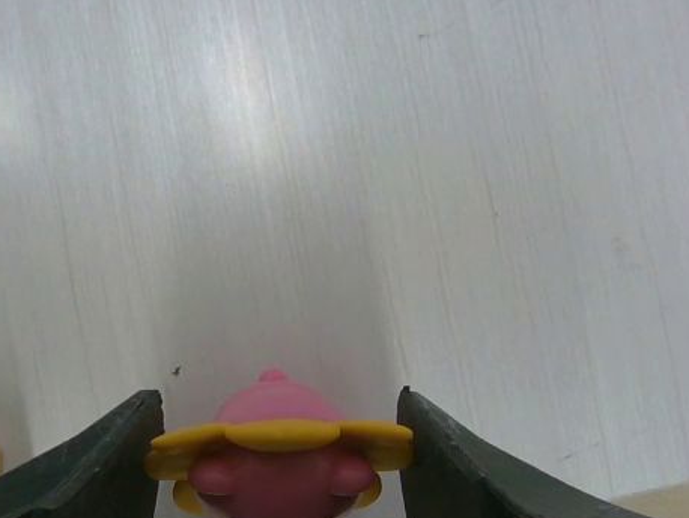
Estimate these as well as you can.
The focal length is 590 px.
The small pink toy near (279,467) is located 4 centimeters from the end effector's fingertips.
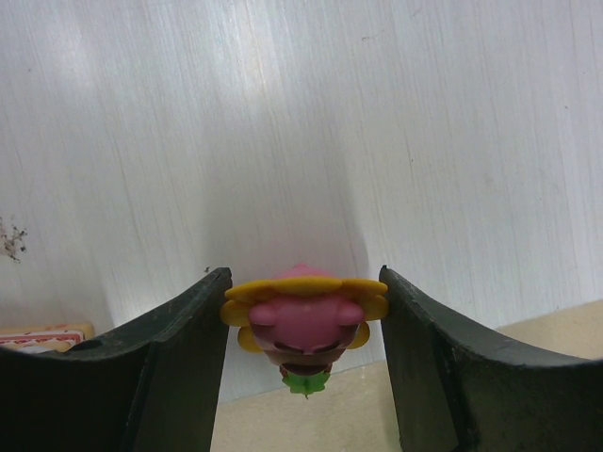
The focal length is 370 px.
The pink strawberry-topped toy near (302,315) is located 4 centimeters from the end effector's fingertips.
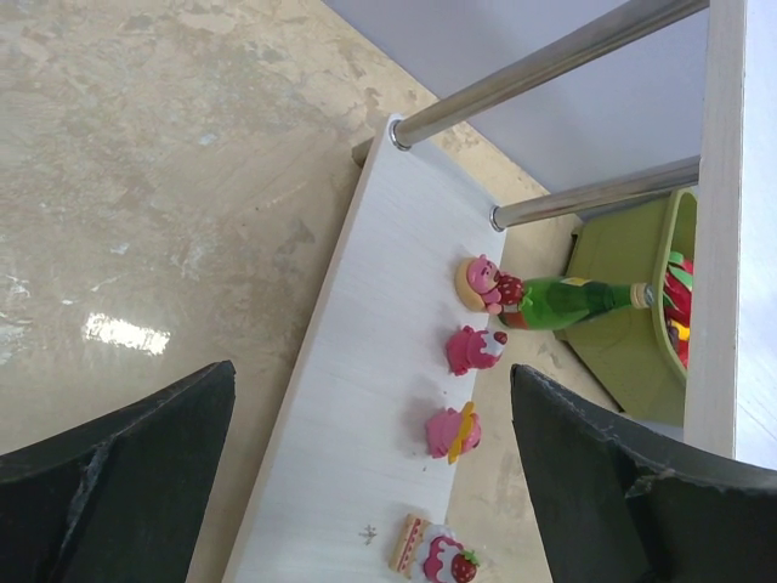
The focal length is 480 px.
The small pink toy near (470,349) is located 31 centimeters from the end effector's fingertips.
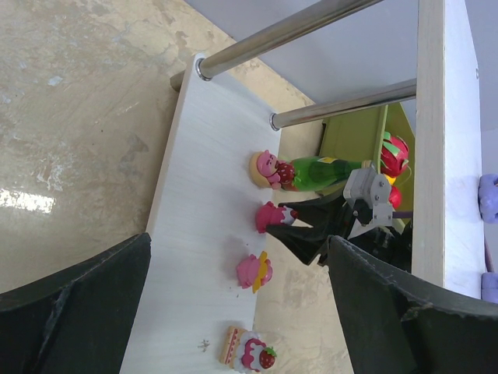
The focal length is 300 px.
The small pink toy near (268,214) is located 30 centimeters from the end effector's fingertips.
